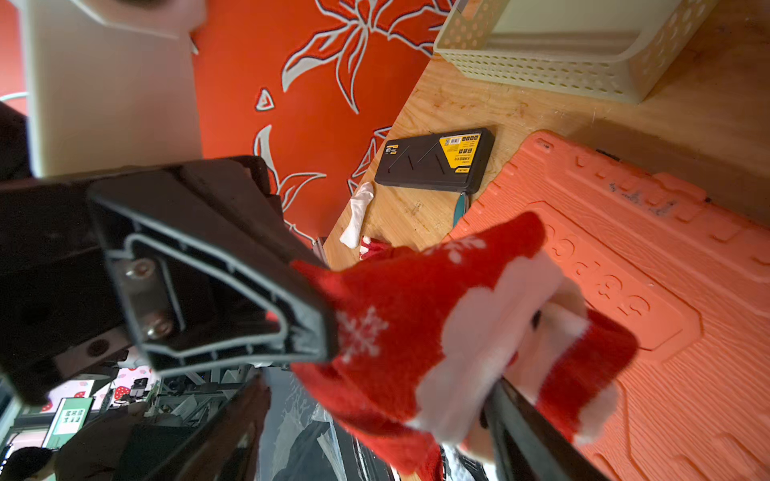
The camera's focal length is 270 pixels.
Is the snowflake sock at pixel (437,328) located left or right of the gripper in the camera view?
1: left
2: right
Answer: 2: right
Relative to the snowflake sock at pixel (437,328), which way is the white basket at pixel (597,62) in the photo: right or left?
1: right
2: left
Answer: 1: right
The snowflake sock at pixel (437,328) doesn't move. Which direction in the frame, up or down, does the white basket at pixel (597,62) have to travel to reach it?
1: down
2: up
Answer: 1: down
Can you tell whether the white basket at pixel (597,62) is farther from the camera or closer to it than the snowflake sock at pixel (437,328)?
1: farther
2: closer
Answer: 1: farther
